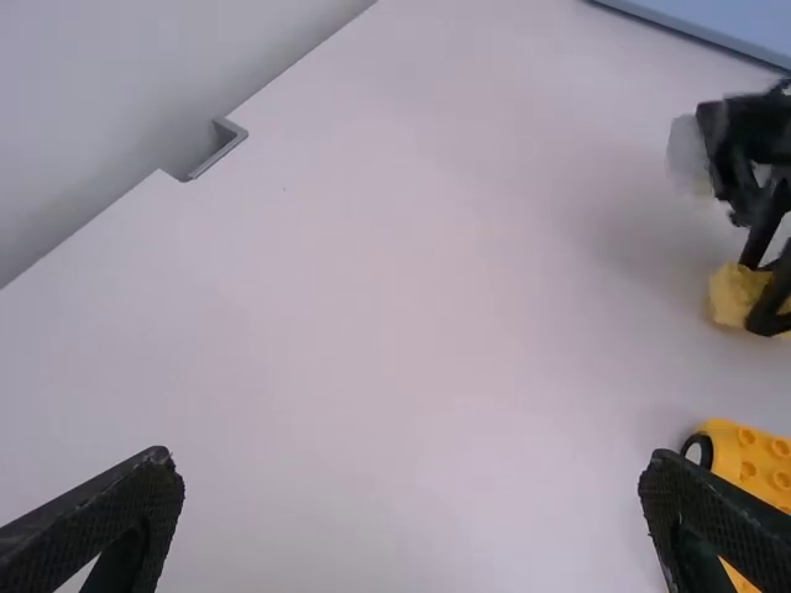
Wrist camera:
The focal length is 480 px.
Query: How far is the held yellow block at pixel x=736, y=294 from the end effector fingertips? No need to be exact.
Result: About 11 in
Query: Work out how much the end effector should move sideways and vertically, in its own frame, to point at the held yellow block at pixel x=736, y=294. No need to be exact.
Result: 8 in right, 2 in down
